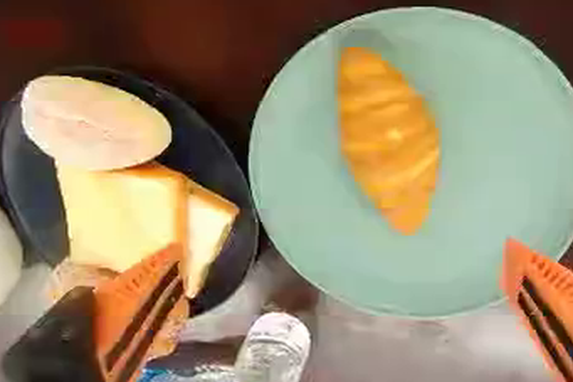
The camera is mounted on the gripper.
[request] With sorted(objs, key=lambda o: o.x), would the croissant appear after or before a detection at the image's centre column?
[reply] after
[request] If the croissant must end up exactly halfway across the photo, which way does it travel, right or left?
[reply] left
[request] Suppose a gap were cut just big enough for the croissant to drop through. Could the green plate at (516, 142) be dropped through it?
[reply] no
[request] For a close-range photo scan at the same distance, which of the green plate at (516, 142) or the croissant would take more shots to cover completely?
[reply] the green plate
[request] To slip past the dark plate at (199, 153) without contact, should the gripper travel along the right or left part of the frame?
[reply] right
